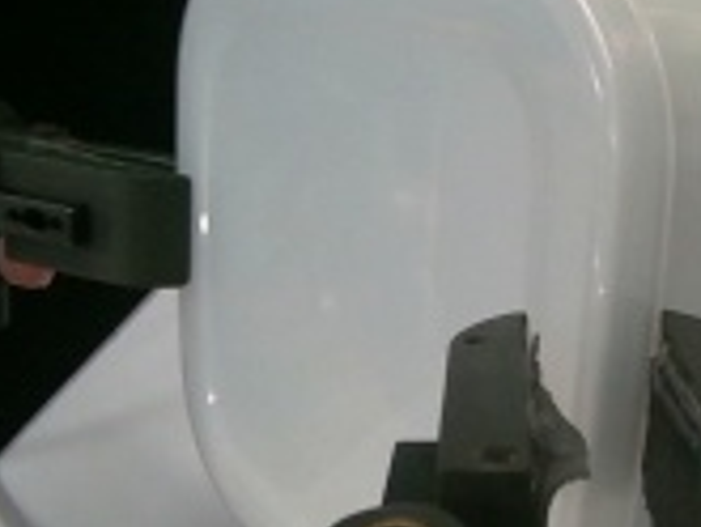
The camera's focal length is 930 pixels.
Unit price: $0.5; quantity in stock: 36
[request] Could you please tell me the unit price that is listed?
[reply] $0.5
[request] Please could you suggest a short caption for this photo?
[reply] Plastic container among dark gripper parts
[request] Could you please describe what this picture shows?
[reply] A translucent whitish plastic container with rounded corners is seen up close, with dark gripper parts around it and a pale surface and black background behind.
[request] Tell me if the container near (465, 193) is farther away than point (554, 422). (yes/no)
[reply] Yes.
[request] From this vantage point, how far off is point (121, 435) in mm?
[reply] 484
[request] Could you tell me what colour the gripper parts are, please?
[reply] The gripper parts are dark grey.
